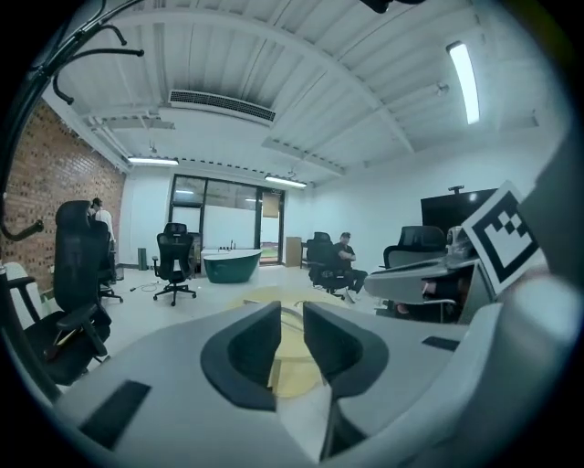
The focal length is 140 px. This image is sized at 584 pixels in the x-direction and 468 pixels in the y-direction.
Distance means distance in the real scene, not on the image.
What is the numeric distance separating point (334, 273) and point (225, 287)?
307.0cm

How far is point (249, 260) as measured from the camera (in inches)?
163.19

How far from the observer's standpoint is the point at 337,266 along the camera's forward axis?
3030mm

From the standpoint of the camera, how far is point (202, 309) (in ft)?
7.639

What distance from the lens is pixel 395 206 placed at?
3.818m

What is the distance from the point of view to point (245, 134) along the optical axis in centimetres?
292.0

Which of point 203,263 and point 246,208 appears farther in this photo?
point 246,208

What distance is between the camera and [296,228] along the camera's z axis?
721.5 cm

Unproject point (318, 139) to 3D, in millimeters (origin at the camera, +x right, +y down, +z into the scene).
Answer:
(824, -2681, 3802)

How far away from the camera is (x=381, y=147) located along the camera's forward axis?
11.925 feet

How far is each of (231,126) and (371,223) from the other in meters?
5.130

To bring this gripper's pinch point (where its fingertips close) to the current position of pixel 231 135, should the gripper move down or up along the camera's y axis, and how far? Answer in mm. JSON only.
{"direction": "up", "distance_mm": 2310}

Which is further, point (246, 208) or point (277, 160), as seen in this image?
point (246, 208)

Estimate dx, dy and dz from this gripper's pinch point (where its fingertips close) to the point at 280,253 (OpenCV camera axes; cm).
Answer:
(-62.1, 139.0, 707.9)

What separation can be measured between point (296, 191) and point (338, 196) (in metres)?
2.395

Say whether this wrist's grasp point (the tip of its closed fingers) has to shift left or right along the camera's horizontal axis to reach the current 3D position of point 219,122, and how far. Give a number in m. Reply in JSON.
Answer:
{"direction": "left", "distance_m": 1.592}

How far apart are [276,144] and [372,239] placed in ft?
14.917

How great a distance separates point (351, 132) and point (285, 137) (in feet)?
6.412

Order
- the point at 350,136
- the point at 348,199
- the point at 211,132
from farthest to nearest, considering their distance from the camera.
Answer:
the point at 348,199 > the point at 350,136 > the point at 211,132

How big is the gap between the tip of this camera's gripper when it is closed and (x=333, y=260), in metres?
3.175

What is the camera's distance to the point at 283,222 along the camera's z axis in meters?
7.173

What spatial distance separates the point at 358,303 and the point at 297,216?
5.103 metres

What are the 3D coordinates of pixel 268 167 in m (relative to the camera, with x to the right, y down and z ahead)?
(-1.029, -2.580, 5.750)

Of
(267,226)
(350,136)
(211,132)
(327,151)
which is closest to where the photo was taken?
(211,132)

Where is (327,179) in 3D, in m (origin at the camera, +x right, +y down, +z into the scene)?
(1.729, -2.316, 6.517)

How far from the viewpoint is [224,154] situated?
453.5 centimetres
